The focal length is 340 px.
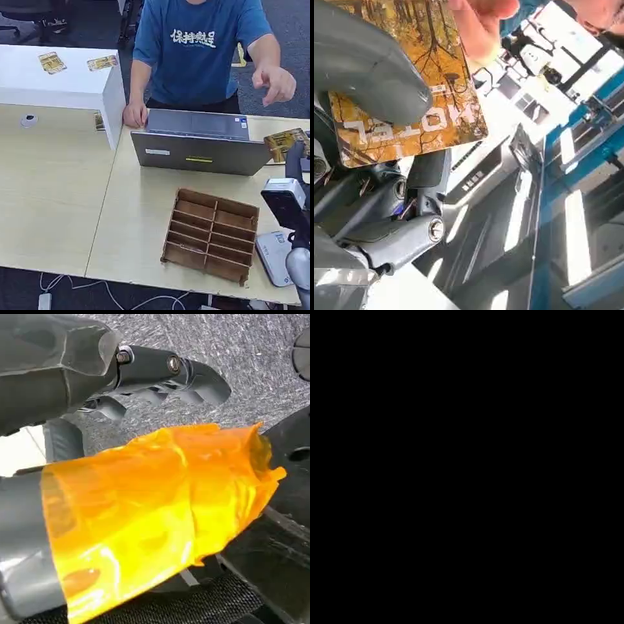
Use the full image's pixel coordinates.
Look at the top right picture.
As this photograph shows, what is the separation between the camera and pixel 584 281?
2.544 metres

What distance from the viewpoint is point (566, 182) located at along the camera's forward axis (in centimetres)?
428.4

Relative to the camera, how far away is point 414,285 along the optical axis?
3.599 metres

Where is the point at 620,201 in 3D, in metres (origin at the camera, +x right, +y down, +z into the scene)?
(1.388, 0.432, 3.378)

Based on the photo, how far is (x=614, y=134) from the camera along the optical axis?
3.914 meters

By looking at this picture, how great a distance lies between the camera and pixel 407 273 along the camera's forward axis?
3635 millimetres

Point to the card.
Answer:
(399,46)

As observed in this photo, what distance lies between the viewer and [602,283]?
2.467m

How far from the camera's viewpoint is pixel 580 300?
254.8 cm

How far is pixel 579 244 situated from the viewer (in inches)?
116.14
